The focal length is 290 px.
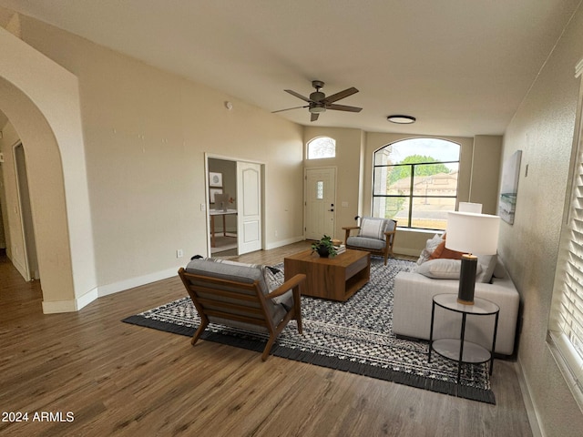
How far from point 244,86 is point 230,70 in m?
0.71

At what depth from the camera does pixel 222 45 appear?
10.3ft

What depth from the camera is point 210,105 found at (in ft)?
16.5

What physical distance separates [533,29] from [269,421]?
301cm

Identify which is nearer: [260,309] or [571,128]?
[571,128]

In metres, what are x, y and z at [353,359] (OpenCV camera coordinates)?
(0.51, 1.14, 2.38)

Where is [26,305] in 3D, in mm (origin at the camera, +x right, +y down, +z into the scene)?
(-3128, 1028, 3455)

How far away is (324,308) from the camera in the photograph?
11.2 ft

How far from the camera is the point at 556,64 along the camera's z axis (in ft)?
6.59

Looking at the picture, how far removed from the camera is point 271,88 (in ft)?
14.9

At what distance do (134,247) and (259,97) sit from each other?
325 cm

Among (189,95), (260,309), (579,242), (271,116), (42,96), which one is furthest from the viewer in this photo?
(271,116)

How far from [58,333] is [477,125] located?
6.22m

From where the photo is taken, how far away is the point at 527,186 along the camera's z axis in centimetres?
253

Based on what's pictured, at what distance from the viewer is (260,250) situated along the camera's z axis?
6578 millimetres

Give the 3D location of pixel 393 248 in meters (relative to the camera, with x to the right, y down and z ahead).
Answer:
(2.33, 0.69, 6.65)

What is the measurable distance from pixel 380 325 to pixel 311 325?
69 centimetres

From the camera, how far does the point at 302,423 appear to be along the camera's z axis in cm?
174

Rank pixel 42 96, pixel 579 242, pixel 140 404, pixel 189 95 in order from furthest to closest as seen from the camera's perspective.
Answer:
pixel 189 95
pixel 42 96
pixel 140 404
pixel 579 242

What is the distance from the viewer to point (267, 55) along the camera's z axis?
321cm

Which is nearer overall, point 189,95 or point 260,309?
point 260,309

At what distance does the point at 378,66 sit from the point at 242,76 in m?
1.98

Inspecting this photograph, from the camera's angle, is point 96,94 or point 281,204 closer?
point 96,94
